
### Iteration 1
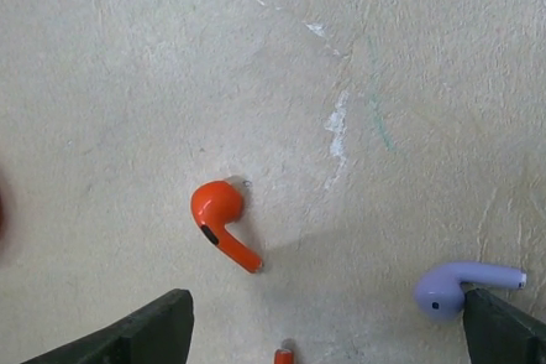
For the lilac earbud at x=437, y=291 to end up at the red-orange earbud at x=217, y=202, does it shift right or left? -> Left
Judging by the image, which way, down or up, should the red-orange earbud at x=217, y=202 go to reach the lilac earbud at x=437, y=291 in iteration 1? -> Down

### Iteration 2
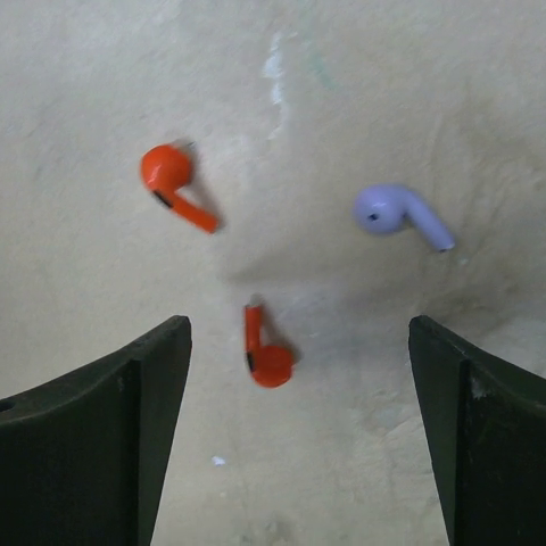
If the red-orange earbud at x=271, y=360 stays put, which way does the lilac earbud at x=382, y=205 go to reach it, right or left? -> Left
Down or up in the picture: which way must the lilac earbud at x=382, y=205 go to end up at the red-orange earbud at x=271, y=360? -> Down

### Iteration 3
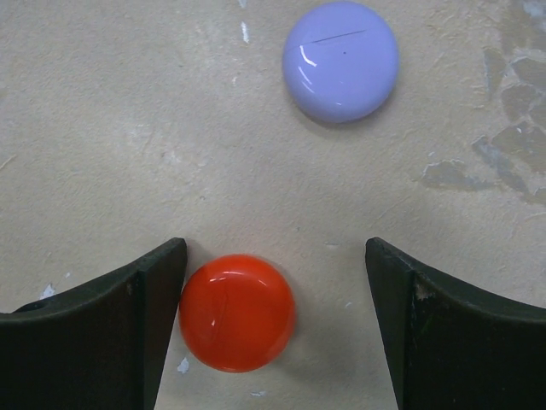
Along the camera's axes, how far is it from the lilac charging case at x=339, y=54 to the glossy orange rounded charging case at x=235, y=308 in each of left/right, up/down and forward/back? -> Left 4.2 cm, then down 10.1 cm, then back 0.3 cm
